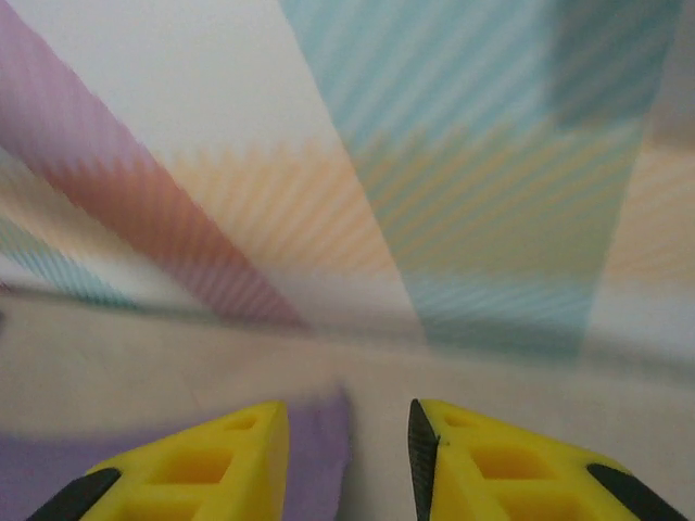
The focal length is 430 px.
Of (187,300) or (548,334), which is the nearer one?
(548,334)

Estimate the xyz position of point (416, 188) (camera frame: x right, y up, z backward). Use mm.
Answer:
(27, 27, -155)

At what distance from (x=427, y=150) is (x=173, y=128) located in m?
0.095

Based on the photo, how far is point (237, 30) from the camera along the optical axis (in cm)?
11.6

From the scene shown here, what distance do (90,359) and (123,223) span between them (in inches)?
7.15

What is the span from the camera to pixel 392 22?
0.104 meters

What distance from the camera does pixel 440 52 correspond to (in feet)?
0.352

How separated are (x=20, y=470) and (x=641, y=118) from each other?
43.6 centimetres

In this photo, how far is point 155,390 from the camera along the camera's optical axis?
0.322m

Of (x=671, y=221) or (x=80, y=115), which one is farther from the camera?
(x=80, y=115)

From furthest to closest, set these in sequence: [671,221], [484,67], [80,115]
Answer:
[80,115] > [671,221] > [484,67]

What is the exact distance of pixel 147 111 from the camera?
15.4cm

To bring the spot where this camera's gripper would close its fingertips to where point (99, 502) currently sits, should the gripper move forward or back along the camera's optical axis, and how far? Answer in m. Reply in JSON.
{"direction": "back", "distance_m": 0.036}

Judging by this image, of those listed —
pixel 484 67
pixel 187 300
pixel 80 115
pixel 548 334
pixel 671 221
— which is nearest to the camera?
pixel 484 67

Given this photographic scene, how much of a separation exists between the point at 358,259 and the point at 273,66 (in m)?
0.108

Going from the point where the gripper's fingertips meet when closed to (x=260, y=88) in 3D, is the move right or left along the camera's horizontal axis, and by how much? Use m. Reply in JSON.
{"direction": "left", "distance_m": 0.027}

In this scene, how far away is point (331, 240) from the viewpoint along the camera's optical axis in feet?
0.662

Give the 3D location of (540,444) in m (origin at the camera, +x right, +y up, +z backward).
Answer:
(0.033, -0.030, -0.070)

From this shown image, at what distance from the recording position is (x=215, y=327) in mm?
336

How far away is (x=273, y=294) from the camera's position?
280 mm

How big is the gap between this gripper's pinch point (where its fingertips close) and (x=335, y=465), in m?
0.179

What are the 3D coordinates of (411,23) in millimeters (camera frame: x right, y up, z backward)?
(17, 58, -103)

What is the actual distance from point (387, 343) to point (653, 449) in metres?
0.149

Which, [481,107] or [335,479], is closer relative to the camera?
[481,107]

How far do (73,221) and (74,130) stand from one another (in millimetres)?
105

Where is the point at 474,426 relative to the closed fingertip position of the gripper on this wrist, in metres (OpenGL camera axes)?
(0.022, 0.006, 0.016)

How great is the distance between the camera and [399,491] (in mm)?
233
